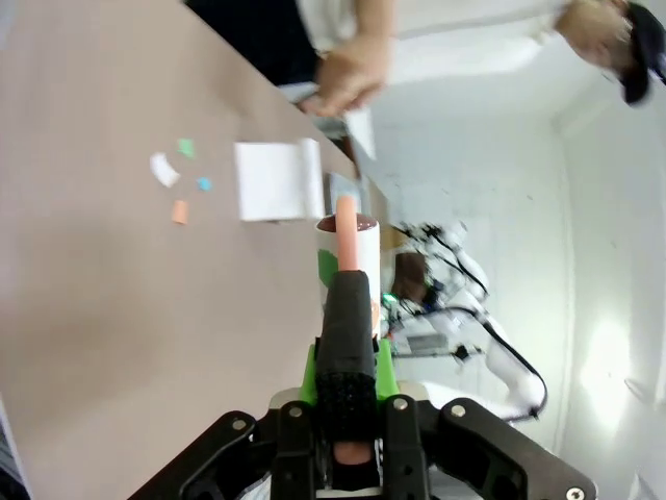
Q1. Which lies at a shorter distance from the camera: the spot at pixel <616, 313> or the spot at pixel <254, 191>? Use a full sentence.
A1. Of the spot at pixel <616, 313> and the spot at pixel <254, 191>, the shallower in depth is the spot at pixel <254, 191>.

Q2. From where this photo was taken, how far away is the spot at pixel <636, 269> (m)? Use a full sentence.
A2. Relative to the camera, the spot at pixel <636, 269> sits at a depth of 2.31 m.

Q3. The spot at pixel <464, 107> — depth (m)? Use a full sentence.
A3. The spot at pixel <464, 107> appears at a camera distance of 3.69 m.

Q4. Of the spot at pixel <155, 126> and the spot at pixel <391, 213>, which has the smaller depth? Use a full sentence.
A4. Weighing the spot at pixel <155, 126> against the spot at pixel <391, 213> for camera distance, the nearer is the spot at pixel <155, 126>.

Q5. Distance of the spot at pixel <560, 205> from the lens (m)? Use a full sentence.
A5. Relative to the camera, the spot at pixel <560, 205> sits at a depth of 3.75 m.

